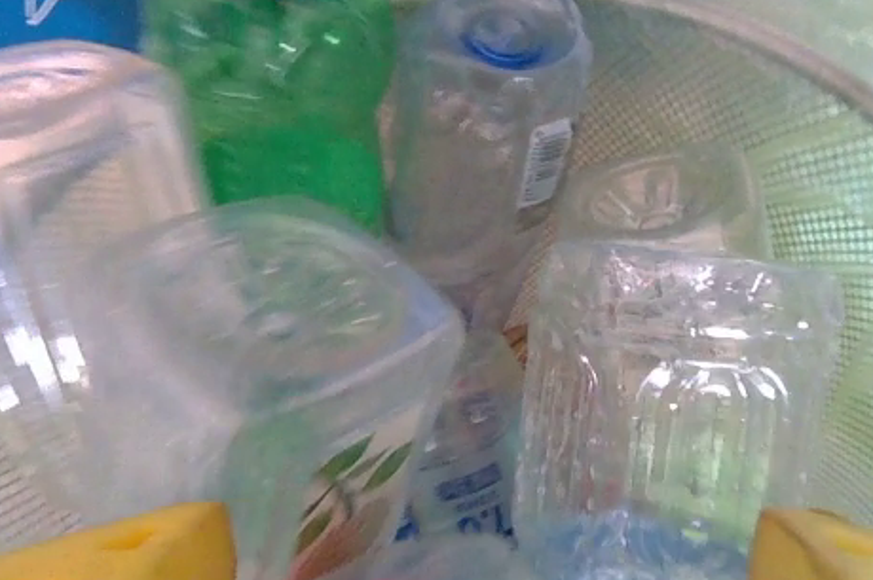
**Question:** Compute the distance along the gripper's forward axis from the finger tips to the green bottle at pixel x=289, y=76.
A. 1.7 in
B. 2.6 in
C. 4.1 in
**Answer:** C

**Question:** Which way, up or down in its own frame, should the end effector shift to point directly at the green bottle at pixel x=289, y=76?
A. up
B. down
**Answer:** A

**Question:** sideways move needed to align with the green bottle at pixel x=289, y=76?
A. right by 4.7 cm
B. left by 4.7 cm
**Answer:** B

